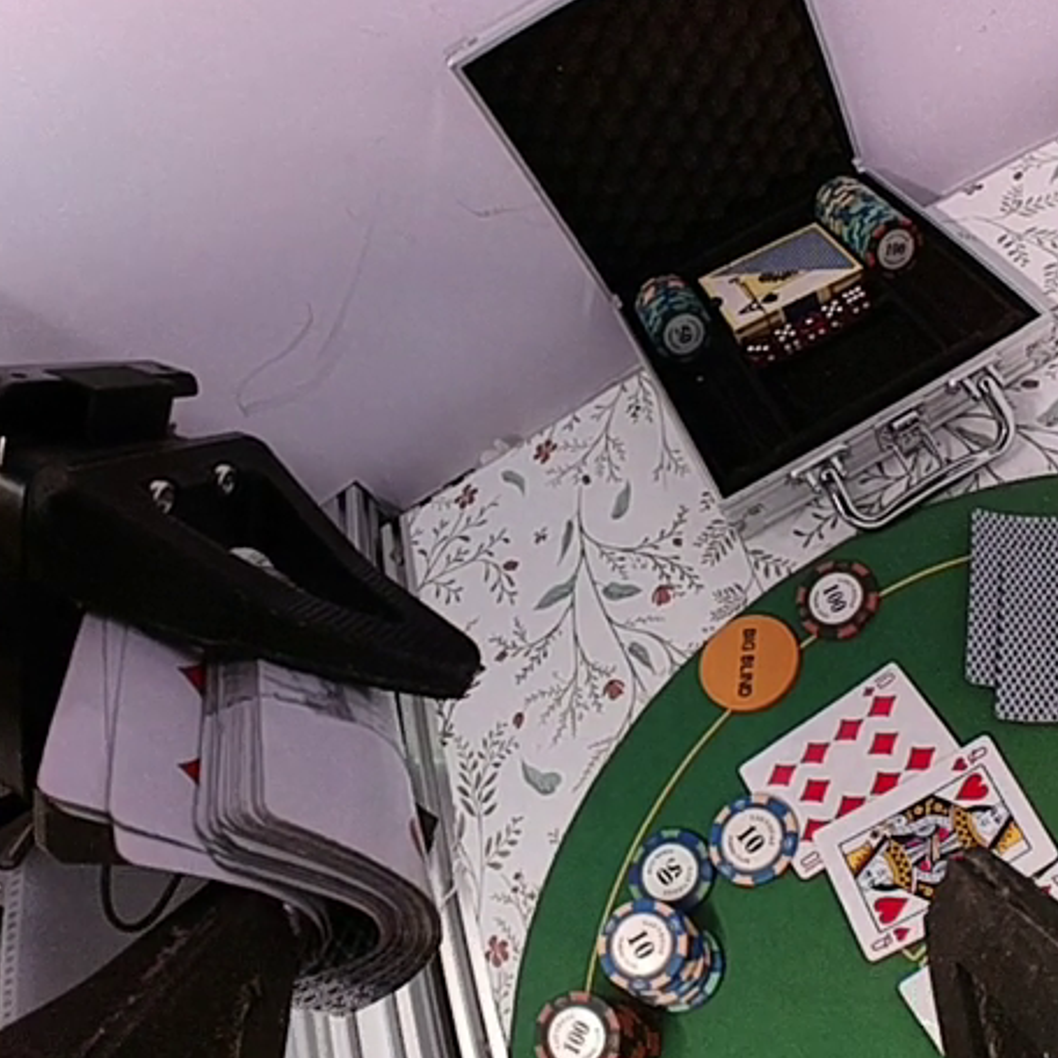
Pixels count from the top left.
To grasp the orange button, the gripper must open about 47mm.
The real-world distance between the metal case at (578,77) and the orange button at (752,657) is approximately 326mm.
